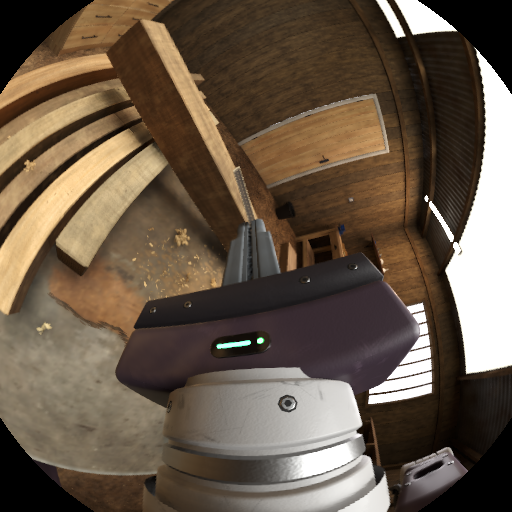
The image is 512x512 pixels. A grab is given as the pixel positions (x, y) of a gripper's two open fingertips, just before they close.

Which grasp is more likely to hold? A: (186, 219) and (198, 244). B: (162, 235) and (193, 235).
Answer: B

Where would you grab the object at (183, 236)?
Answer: [[173, 224], [185, 251]]

